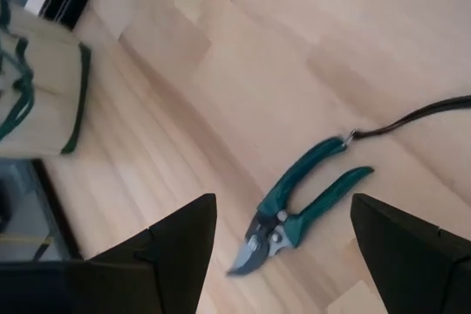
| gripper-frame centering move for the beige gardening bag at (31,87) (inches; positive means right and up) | [-11.1, 0.9] |
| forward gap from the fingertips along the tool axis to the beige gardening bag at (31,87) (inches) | 9.6 |
